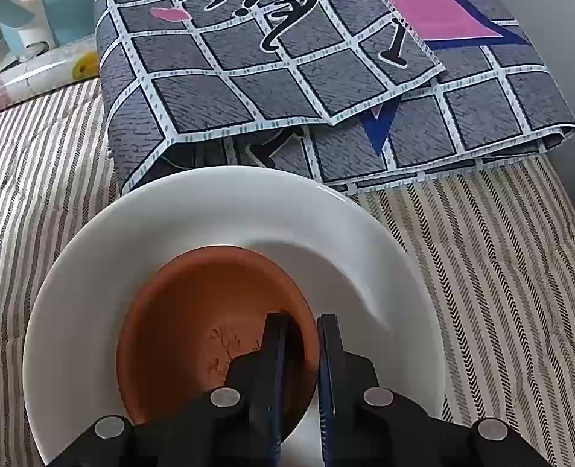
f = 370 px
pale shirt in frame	No.
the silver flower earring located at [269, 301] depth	Not in the image.
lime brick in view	No.
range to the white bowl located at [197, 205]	12.0 cm.
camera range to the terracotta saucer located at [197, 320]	12.2 cm.
